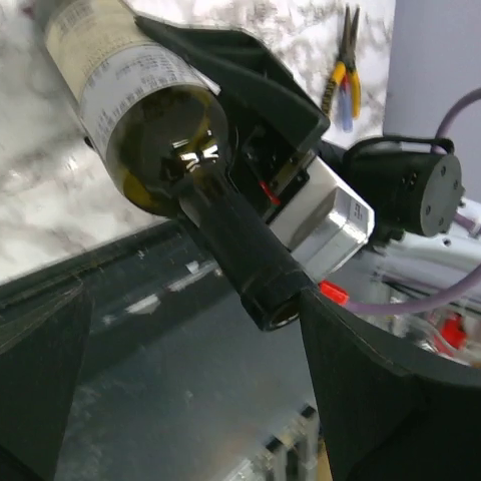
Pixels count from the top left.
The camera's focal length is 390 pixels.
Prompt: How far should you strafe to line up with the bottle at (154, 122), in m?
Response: My estimate is 0.021 m left.

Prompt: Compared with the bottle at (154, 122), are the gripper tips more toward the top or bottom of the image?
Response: The gripper tips are nearer the bottom of the image than the bottle at (154, 122).

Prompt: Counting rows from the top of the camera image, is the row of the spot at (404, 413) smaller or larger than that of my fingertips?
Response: The row number is larger for the spot at (404, 413).

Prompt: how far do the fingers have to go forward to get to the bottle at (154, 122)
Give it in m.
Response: 0.086 m from the fingertips.

